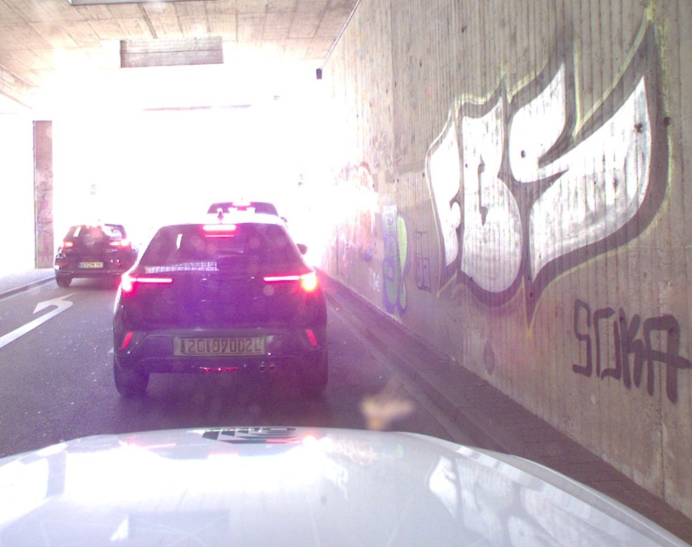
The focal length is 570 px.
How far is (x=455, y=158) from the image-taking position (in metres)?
5.58

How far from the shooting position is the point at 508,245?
4657 millimetres

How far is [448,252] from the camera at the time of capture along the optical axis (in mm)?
5945

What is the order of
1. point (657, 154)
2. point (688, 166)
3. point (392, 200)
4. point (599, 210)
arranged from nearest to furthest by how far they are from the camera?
point (688, 166)
point (657, 154)
point (599, 210)
point (392, 200)

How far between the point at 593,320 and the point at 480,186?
5.64 ft

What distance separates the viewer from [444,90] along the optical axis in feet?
18.8

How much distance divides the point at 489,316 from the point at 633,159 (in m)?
2.08

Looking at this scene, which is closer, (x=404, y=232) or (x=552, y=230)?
(x=552, y=230)

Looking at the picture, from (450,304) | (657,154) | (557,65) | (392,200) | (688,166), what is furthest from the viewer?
(392,200)

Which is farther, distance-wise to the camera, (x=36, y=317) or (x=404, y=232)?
(x=36, y=317)

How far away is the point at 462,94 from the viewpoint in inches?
209

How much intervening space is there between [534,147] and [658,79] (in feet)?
3.90

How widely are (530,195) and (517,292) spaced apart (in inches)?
29.3

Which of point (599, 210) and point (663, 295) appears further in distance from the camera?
point (599, 210)

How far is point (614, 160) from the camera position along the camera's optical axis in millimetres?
3385

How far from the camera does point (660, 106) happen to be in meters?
2.99

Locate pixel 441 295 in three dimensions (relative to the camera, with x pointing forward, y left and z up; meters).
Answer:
(6.18, -0.91, -0.19)

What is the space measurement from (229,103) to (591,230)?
577 inches

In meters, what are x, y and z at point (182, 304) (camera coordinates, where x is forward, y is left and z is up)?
(4.33, 1.29, -0.24)

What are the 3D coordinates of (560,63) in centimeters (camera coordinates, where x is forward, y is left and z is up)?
(382, -133, 134)

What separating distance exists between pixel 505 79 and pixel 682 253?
2039 mm

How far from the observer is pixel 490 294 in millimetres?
5005

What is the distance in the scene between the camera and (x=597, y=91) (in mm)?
3479
